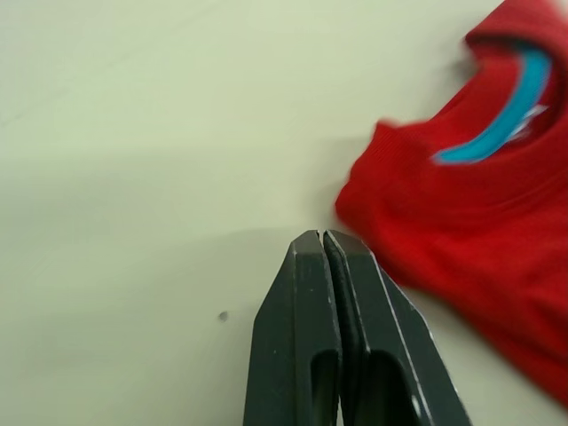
What depth does the camera see the collar near 497,132 at, in centimetres? Number only. 13.1
Which is the closer of the two, point 294,319 or point 348,222? point 294,319
What is the distance between point 464,101 and the collar near 497,132, measured point to point, in centimetres? Number only. 1.8
What is the distance between the camera and point 269,307, in centimetres? Number only. 6.5
In three-dimensional space, how far apart are point 406,361 and point 477,94, in centimetres? Number only. 12.3
If I'm looking through this camera, how far away is point 464,101, in centimetres? Number only. 13.8
